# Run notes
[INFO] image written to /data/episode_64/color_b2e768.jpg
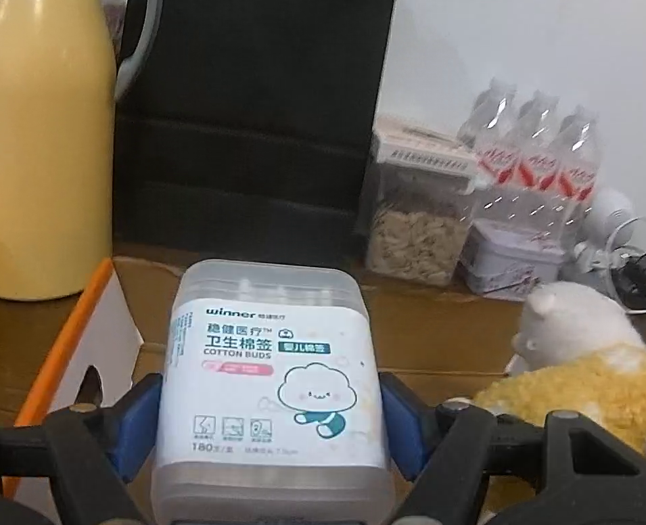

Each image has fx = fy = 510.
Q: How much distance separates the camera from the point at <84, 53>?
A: 12.5 in
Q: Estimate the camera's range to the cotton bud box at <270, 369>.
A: 4.9 in
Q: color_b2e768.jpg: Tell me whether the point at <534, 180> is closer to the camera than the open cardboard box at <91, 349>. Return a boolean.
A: False
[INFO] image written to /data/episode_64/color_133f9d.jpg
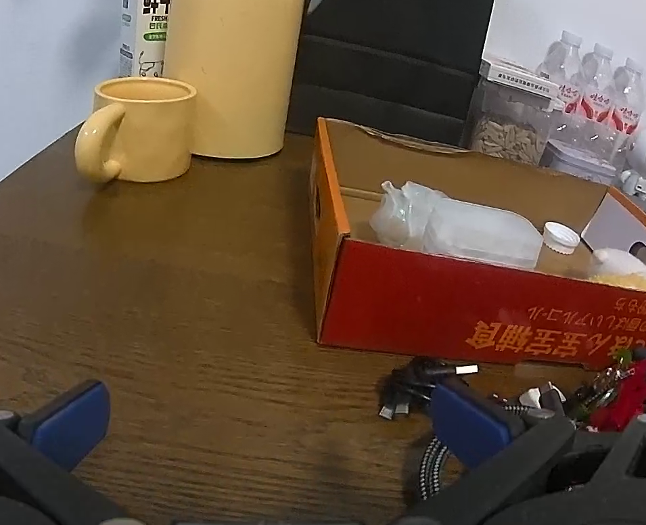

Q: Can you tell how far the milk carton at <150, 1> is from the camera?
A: 19.2 in
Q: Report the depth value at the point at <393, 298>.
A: 10.5 in
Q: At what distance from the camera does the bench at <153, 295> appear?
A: 11.6 in
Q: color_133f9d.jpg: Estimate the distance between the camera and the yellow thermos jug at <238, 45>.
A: 17.5 in
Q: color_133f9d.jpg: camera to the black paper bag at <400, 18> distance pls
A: 22.2 in
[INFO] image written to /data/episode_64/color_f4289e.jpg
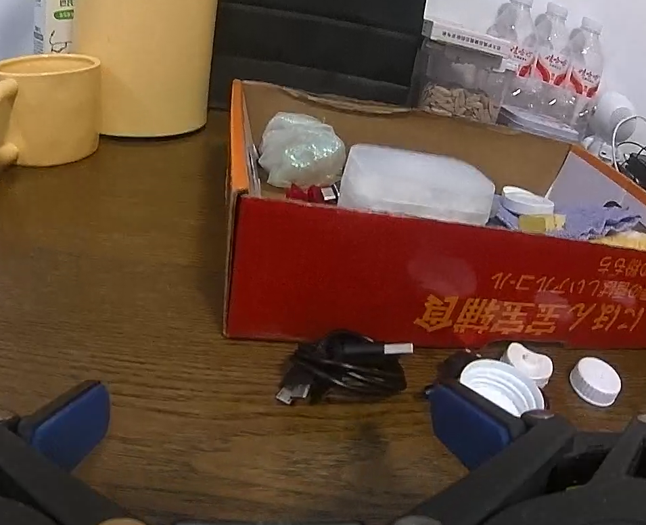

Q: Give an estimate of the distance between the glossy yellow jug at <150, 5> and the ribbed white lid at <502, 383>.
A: 15.2 in
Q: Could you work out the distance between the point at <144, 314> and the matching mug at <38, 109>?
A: 8.2 in
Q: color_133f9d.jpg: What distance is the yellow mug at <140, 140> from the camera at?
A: 15.8 in
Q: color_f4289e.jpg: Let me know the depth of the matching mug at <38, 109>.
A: 12.7 in
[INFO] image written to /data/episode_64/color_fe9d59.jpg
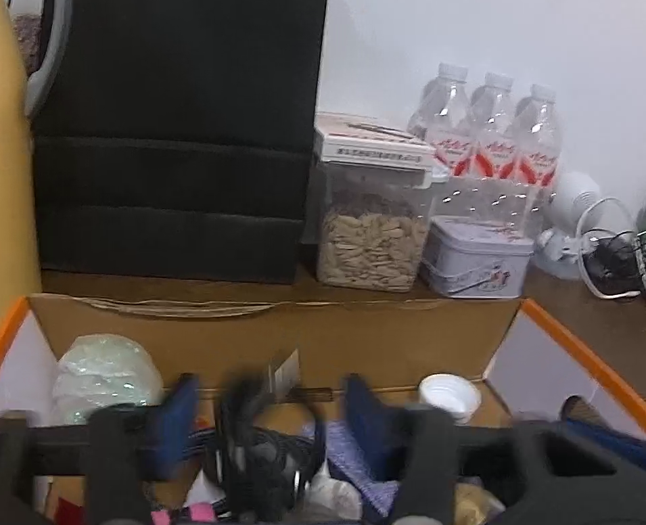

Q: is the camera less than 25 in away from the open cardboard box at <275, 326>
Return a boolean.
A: True
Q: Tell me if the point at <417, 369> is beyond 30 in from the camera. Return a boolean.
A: False
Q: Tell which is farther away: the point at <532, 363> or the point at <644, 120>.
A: The point at <644, 120>
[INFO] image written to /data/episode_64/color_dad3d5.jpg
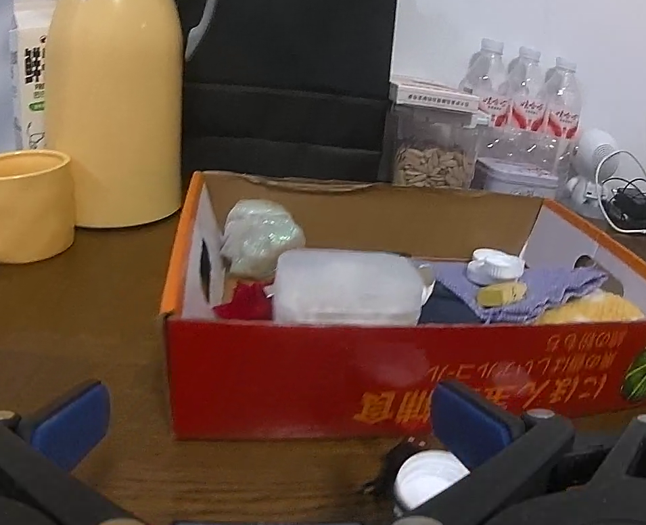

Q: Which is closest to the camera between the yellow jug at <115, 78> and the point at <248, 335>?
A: The point at <248, 335>
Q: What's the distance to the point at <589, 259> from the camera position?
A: 15.1 in
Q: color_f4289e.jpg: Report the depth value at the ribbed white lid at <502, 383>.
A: 8.1 in
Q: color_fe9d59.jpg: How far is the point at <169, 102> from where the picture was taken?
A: 15.9 in
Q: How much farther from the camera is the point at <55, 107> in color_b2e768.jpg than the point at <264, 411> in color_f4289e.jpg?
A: 4.8 in
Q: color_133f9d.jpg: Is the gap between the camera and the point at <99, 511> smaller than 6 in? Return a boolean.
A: True
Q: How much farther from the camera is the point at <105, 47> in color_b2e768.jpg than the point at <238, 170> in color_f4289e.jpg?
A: 5.2 in
